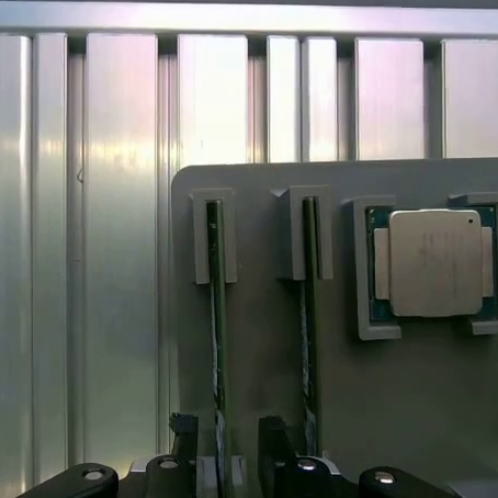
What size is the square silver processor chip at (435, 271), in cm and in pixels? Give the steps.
Real span ~ 4.3 cm
Edges: (434, 209), (436, 316)
Apparent span = sqrt((436 - 434)**2 + (316 - 209)**2) = 107 px
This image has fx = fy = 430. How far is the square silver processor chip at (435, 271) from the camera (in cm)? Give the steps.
Depth = focal length * real span / apparent span = 430 * 4.3 / 107 = 17.3 cm
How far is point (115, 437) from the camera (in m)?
0.189
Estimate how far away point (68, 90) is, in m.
0.192
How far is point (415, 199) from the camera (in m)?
0.186
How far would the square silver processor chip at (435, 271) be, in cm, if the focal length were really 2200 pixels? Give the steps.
Depth = focal length * real span / apparent span = 2200 * 4.3 / 107 = 88.4 cm
